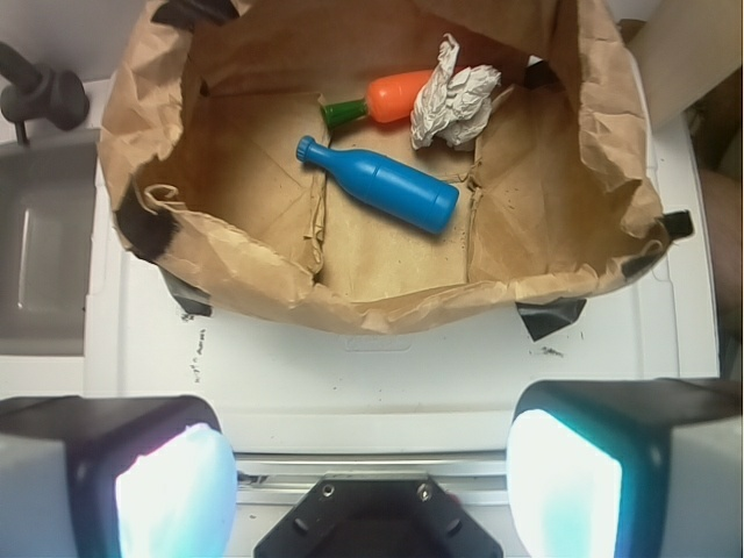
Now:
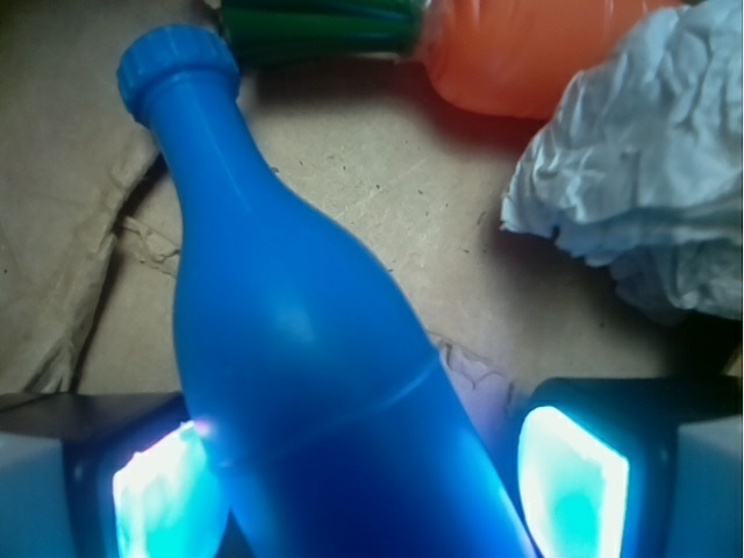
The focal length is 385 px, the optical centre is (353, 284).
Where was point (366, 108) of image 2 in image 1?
[361, 132]
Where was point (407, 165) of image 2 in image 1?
[376, 142]
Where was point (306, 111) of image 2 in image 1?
[347, 138]
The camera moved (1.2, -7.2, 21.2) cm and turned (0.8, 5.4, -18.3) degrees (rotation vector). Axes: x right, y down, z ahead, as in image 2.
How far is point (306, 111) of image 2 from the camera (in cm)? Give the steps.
In image 1: (347, 138)
Lens distortion: small
Corrected for the turn = (347, 138) rotated by (-0.8, -5.4, 18.3) degrees = (357, 144)
Parallax in x = 357 - 306 = 51 px
Pixels from centre = 357 - 353 = 4 px
Depth = (focal length * move right - pixels from centre * move ahead) / parallax = (385 * 1.2 - 4 * 21.2) / 51 = (462 - 84.8) / 51 = 377.2 / 51 = 7.4 cm
